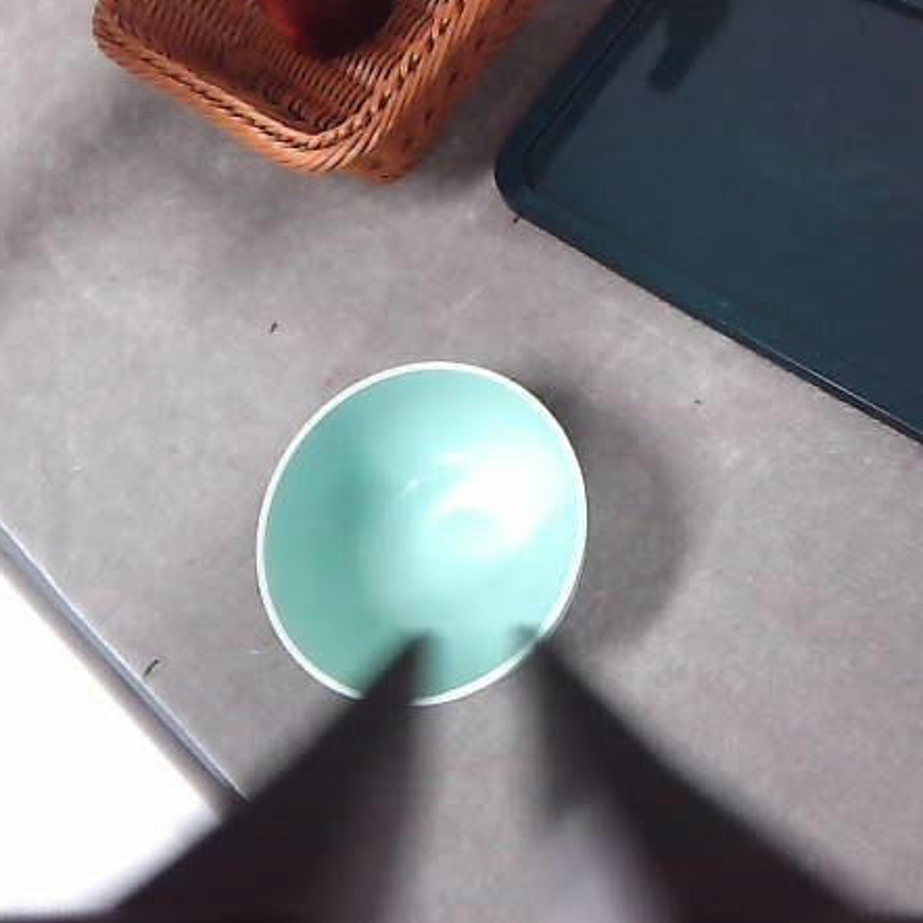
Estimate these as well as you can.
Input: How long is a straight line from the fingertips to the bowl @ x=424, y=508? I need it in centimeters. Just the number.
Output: 25.3
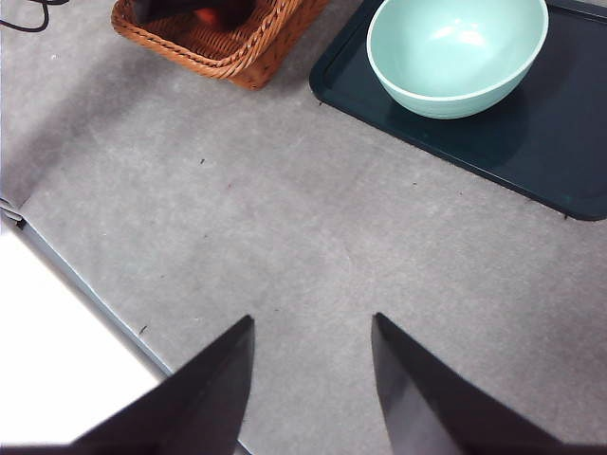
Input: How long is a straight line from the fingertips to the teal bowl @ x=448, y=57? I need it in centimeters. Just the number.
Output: 30.2
